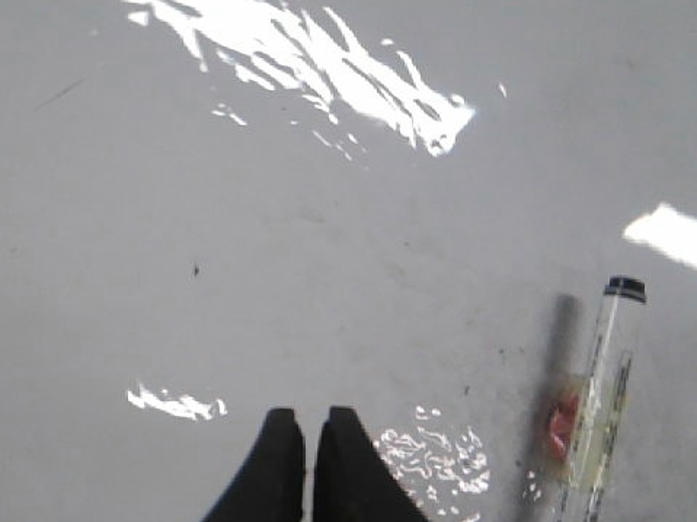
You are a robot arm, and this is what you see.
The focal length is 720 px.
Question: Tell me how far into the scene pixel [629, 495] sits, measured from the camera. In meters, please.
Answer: Around 0.325 m

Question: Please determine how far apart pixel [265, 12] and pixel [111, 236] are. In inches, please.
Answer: Around 3.5 in

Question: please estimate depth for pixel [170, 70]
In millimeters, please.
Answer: Around 219 mm

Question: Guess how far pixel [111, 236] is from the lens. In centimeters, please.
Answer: Around 21.0 cm

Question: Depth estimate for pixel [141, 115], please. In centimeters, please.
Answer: Around 21.4 cm

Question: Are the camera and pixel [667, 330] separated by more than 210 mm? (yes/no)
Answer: Yes

